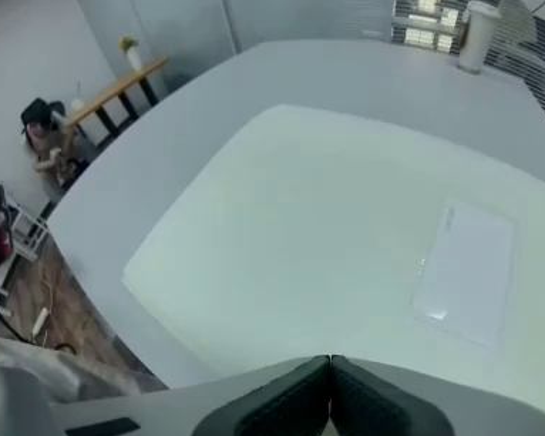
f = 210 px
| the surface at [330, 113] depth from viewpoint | 0.33 meters. |
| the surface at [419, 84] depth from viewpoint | 0.36 meters. |
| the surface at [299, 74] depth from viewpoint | 0.47 meters. |
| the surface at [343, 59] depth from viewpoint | 0.50 meters. |
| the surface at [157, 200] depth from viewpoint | 0.31 meters. |
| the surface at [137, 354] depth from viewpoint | 0.19 meters. |
